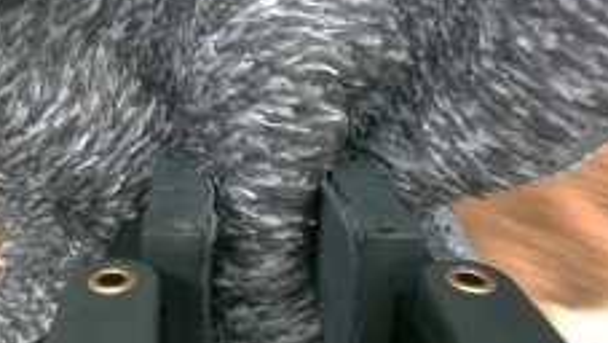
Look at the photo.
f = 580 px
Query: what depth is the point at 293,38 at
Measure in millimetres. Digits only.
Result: 86
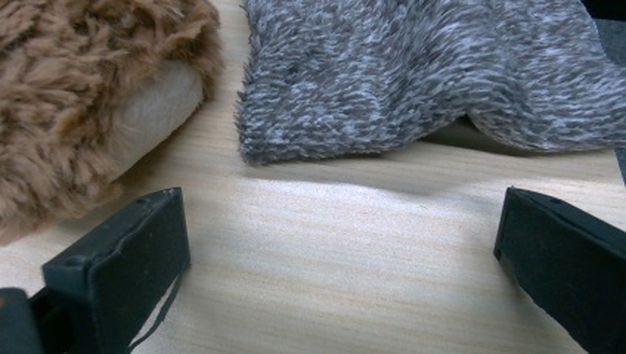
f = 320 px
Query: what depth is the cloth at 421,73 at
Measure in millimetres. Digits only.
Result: 94
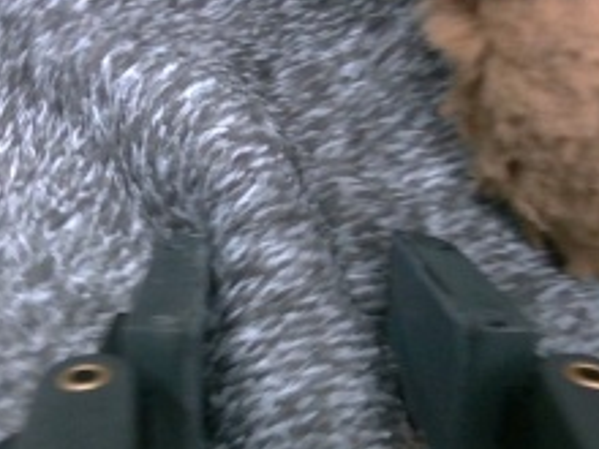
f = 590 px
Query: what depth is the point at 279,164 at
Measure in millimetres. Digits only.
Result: 95
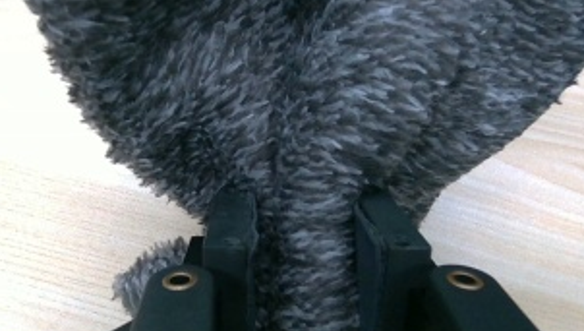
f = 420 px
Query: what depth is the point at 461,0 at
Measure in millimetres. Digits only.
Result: 82
